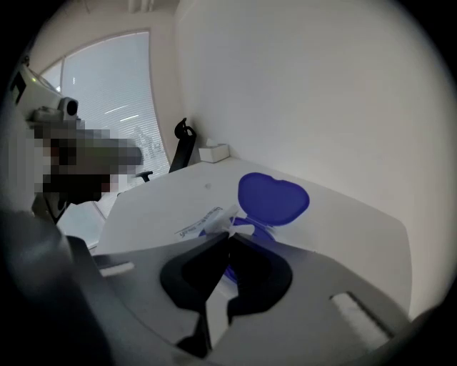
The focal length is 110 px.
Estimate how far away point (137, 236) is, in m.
0.17
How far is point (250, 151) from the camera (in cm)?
43.5
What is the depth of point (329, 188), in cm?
22.6
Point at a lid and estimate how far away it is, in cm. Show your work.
Position in the image: (273, 202)
Opposite edges: (238, 191), (303, 211)
Span in the image = √((303 − 238)² + (211 − 191)²) = 68 px
Physical span ≈ 10.3 cm
Distance from the camera = focal length × physical span / span in the image = 110 × 10.3 / 68 = 16.7 cm
